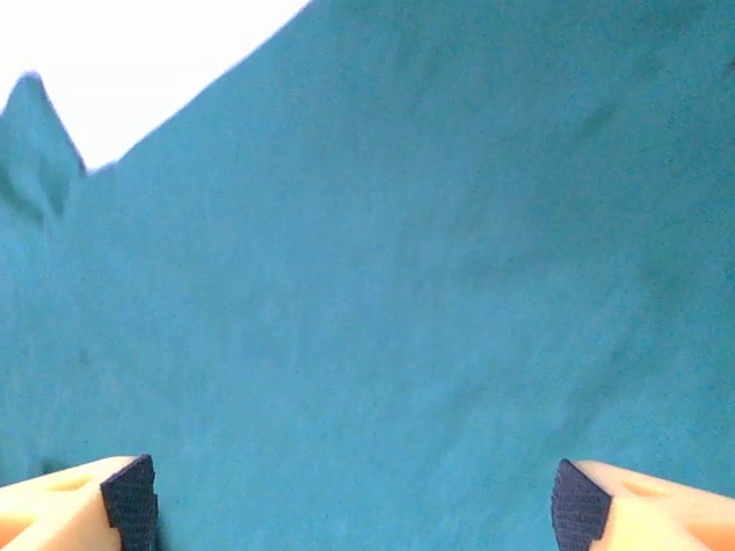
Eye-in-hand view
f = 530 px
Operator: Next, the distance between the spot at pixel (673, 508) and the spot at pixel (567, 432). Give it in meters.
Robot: I'd say 0.121 meters.
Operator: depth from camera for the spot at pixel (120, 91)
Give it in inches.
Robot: Somewhere near 11.6 inches.
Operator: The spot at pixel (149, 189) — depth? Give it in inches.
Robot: Estimated at 11.3 inches.
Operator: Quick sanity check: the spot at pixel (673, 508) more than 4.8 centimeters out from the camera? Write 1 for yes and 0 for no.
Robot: 1
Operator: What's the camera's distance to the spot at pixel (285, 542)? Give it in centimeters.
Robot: It's about 25.4 centimeters away.
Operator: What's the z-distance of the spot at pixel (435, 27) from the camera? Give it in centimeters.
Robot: Roughly 20.3 centimeters.
